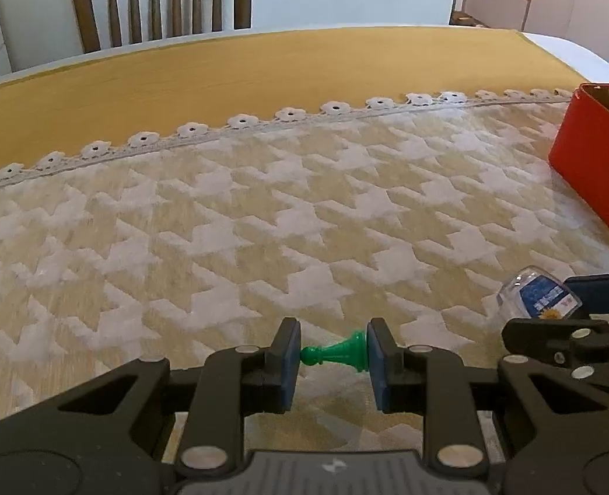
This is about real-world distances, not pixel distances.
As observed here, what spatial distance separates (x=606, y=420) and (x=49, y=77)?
0.471 metres

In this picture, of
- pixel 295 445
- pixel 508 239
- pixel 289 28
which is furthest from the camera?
pixel 289 28

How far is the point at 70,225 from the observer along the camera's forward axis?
0.225 metres

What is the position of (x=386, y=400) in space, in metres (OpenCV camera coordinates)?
(0.020, 0.038, 0.102)

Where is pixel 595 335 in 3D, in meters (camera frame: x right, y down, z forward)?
(0.096, 0.031, 0.120)

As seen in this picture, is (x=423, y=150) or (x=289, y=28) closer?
(x=423, y=150)

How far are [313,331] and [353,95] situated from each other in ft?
0.698

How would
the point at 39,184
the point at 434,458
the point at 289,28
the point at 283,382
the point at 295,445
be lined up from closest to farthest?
the point at 434,458
the point at 283,382
the point at 295,445
the point at 39,184
the point at 289,28

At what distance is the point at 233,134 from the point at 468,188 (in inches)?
6.21

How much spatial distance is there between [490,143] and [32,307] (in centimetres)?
31.0

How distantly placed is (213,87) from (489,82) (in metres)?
0.251

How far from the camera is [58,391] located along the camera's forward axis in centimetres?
16.0

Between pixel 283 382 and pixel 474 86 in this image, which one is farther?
pixel 474 86

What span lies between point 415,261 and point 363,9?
3.701 feet

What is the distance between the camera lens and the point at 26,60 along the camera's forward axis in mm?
879

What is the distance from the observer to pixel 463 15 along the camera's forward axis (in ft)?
8.507

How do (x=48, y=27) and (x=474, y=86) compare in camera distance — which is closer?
(x=474, y=86)

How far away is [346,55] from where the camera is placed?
0.381m

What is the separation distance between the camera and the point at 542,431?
6.0 cm

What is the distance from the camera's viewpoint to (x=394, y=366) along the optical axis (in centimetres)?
10.7

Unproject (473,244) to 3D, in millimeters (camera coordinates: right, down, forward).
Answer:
(92, -1, 225)

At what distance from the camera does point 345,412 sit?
0.162 metres

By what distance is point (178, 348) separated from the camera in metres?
0.179
